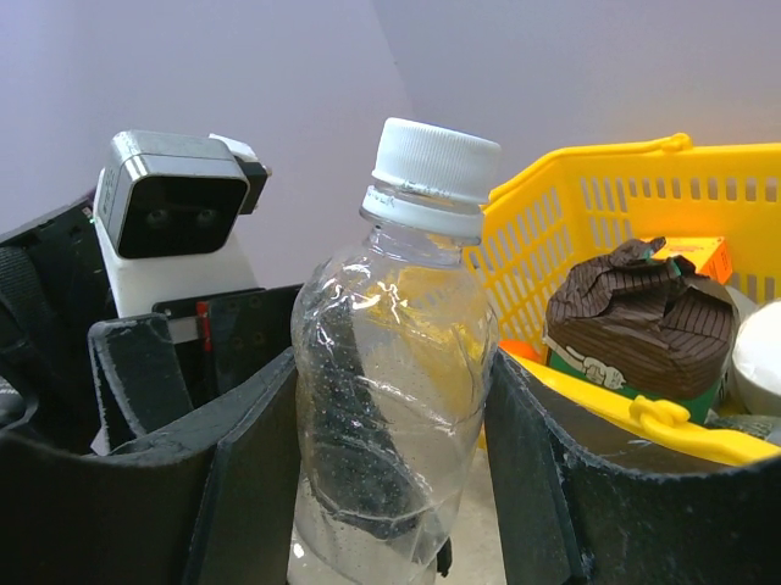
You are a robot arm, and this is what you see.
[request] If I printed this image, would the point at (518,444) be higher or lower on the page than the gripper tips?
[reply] The point at (518,444) is lower in the image.
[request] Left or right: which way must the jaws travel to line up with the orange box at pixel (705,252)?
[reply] Relative to the gripper, the orange box at pixel (705,252) is on the right.
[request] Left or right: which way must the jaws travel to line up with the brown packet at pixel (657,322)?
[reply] Relative to the gripper, the brown packet at pixel (657,322) is on the right.
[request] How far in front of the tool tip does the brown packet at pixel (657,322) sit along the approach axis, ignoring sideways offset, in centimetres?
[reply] The approach-axis offset between the TCP and the brown packet at pixel (657,322) is 9 centimetres.
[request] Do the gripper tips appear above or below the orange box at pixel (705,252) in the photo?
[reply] In the photo, the gripper tips are below the orange box at pixel (705,252).
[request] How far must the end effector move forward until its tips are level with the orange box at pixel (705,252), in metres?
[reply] To be level with the orange box at pixel (705,252), the gripper must still advance 0.24 metres.
